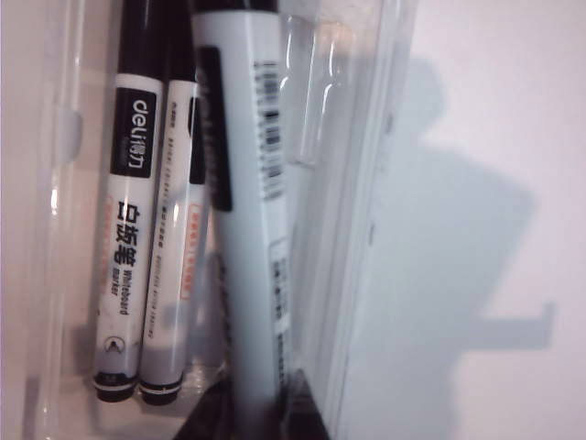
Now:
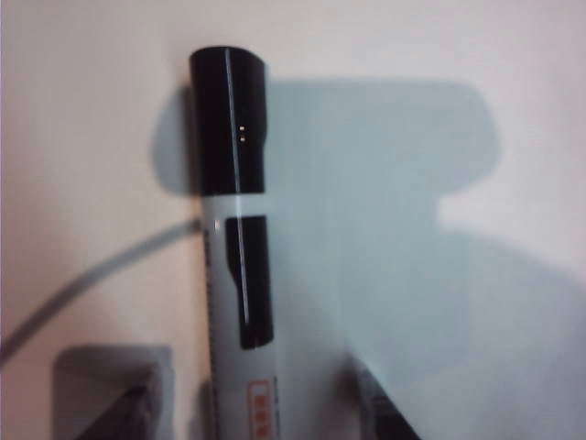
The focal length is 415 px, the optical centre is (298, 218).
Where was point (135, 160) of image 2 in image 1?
out of view
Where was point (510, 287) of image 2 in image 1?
out of view
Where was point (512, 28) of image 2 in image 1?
out of view
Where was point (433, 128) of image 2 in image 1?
out of view
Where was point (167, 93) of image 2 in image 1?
out of view
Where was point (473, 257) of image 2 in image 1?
out of view
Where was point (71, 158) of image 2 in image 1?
out of view
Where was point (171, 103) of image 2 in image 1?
out of view
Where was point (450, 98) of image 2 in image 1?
out of view
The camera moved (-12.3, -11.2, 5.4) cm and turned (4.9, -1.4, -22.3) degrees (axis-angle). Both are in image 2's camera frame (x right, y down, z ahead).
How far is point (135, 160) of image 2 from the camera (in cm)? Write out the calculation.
Match in image 1: out of view, so can't triangulate
Depth by eye ≈ 10.0 cm
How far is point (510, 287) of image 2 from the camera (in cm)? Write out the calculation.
Match in image 1: out of view, so can't triangulate
Depth by eye ≈ 9.9 cm
